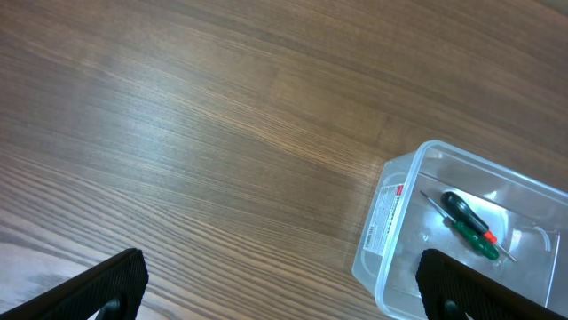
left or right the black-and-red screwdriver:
Right
